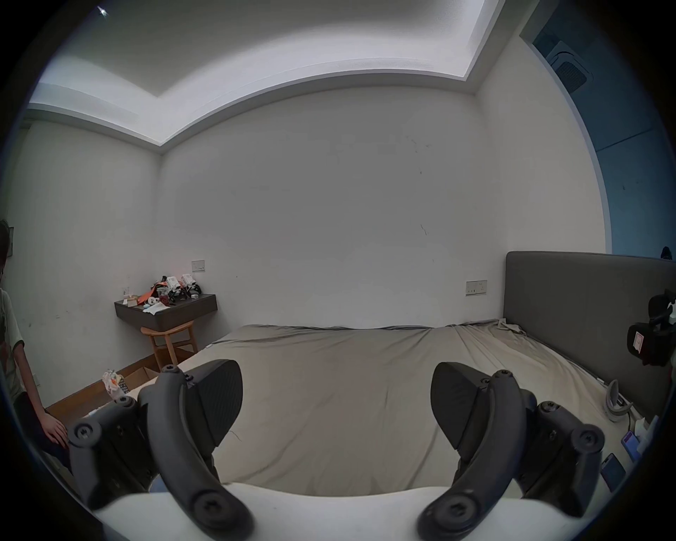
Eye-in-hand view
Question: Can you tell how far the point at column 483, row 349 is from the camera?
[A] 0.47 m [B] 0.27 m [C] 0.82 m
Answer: C

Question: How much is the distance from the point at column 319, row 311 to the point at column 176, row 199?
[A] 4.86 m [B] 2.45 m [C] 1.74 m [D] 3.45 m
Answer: C

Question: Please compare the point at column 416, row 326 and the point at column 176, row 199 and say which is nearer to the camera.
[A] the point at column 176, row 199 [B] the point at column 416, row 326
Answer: B

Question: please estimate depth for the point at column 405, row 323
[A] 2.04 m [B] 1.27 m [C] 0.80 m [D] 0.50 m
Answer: B

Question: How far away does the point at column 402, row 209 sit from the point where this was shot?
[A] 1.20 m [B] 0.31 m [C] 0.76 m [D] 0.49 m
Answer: A

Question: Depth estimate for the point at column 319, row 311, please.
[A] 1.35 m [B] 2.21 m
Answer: A

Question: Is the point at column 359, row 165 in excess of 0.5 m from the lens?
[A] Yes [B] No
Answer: A

